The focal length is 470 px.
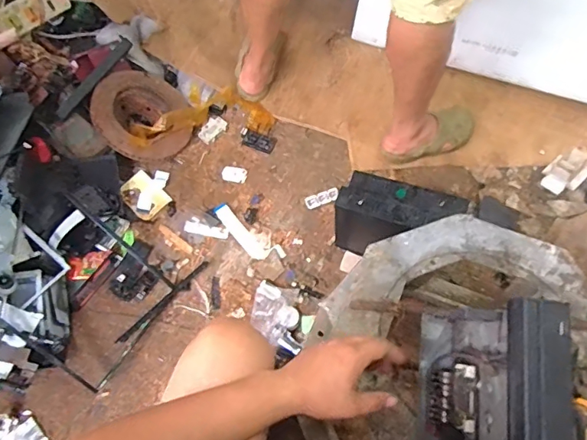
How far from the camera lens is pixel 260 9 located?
44.01 inches

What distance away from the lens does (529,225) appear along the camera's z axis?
1207mm

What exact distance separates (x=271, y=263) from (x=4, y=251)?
565 mm

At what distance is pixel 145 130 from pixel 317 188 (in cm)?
46.9

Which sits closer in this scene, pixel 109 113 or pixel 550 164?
pixel 109 113

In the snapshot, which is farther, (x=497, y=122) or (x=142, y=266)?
(x=497, y=122)

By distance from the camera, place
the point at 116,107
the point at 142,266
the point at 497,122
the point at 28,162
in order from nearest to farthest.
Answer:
the point at 28,162
the point at 142,266
the point at 116,107
the point at 497,122

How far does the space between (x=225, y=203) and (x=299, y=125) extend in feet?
1.005

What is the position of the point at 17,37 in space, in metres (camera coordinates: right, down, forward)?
(-0.701, -0.463, 1.189)

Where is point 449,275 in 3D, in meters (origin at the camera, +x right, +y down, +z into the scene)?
(0.366, 0.130, 1.119)

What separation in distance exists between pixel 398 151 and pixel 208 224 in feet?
1.674

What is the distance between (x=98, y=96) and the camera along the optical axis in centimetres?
115.5

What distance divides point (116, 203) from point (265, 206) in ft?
1.184

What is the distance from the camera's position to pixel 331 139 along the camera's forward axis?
50.30 inches

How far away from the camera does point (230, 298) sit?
105.9cm

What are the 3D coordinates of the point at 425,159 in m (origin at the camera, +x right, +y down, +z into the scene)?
(0.342, -0.156, 1.250)

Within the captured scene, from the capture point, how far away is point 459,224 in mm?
763

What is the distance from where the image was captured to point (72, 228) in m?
1.037

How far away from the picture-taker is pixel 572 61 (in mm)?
1284

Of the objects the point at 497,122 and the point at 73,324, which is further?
the point at 497,122

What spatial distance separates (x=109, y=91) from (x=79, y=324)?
1.896 ft

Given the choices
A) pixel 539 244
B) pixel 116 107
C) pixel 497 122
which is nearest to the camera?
pixel 539 244

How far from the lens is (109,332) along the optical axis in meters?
1.010
